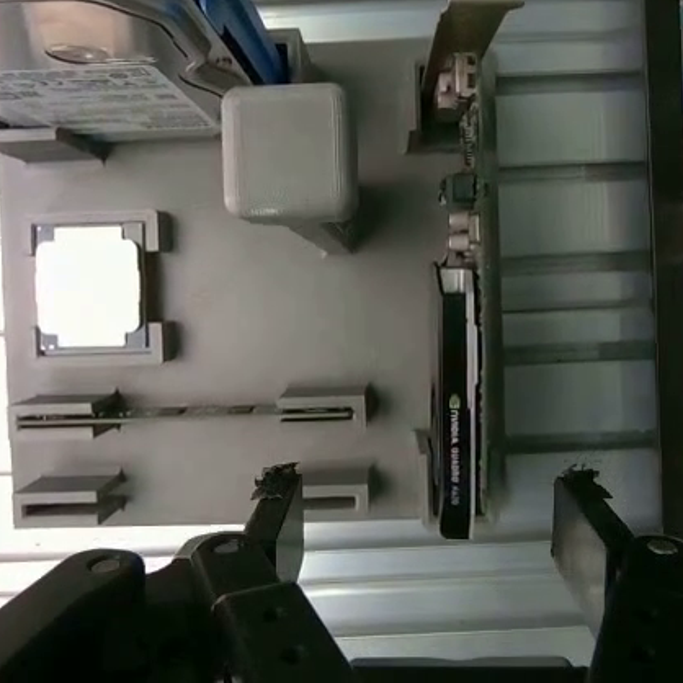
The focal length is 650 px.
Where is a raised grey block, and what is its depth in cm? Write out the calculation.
Location: (288, 151)
Edges: (223, 172), (357, 166)
Apparent size = √((357 − 223)² + (172 − 166)²) = 134 px
True size ≈ 2.9 cm
Distance from the camera = focal length × true size / apparent size = 650 × 2.9 / 134 = 14.1 cm
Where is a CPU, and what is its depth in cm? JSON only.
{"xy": [92, 283], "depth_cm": 26.4}
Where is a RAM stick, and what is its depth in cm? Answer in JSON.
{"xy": [183, 410], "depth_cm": 26.7}
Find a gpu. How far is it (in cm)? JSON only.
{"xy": [458, 391], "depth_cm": 20.6}
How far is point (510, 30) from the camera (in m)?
0.281
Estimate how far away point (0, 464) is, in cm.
29.1
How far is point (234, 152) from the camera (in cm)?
14.0
